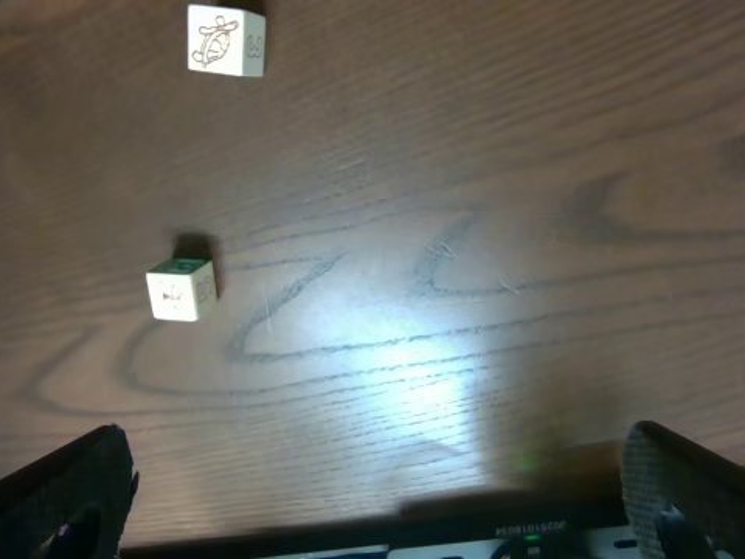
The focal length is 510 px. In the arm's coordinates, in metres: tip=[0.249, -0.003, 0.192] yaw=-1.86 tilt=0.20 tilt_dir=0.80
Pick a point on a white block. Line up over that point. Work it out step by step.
White block: at (227, 31)
Going straight down, the gripper lands at: (435, 221)
Gap right in the image ≈ -0.103 m
Gap up in the image ≈ 0.096 m
Image right, in the arm's axes = (cos(yaw), sin(yaw)) = (cos(-1.86), sin(-1.86)) = (-0.285, -0.958)
Image up, in the arm's axes = (-sin(yaw), cos(yaw)) = (0.958, -0.285)
Move = gap right × image right + gap up × image up = -0.103 × (-0.285, -0.958) + 0.096 × (0.958, -0.285) = (0.121, 0.071) m
Target = tip + move = (0.249, -0.003) + (0.121, 0.071) = (0.370, 0.068) m
Distance to move = √(0.121² + 0.071²) = 0.140 m
Already lined up (within 0.02 m)? 0.140 ≥ 0.02, so no
